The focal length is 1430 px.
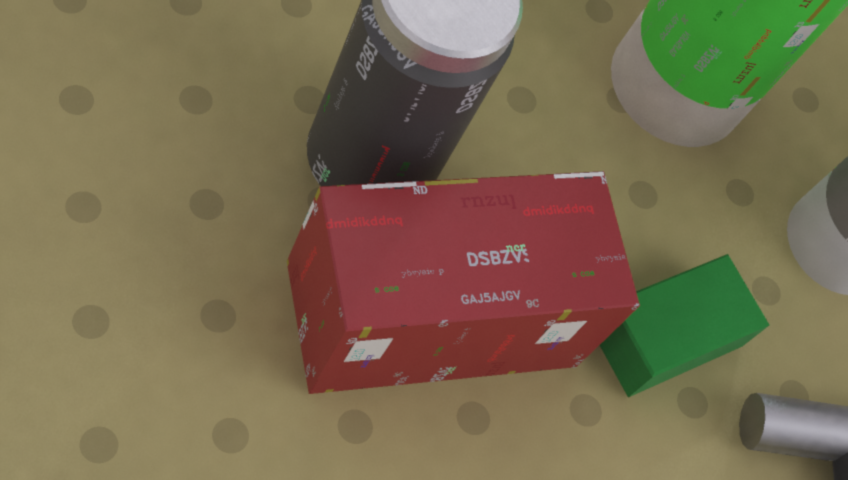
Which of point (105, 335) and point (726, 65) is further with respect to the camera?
point (726, 65)

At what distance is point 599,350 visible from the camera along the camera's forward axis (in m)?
0.682

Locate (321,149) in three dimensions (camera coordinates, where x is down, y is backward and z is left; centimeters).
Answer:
(-4.1, -65.6, 4.7)

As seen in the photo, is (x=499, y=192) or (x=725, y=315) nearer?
(x=499, y=192)

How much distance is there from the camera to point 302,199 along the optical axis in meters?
0.674

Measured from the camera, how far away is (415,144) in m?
0.614

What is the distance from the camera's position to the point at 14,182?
2.098 feet

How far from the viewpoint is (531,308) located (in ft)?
1.944

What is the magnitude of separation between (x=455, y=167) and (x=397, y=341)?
0.461 feet

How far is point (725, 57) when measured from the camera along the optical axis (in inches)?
26.61

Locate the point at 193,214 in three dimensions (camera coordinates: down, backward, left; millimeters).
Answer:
(-12, -656, 106)

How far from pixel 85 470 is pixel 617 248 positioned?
9.57 inches

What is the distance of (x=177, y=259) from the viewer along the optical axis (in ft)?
2.115

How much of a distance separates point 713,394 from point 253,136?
0.253 metres

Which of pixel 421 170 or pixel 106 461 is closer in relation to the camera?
pixel 106 461

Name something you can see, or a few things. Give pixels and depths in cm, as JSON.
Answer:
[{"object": "block", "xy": [683, 325], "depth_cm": 66.3}]

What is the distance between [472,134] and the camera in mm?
715

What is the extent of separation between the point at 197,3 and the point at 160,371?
193 millimetres
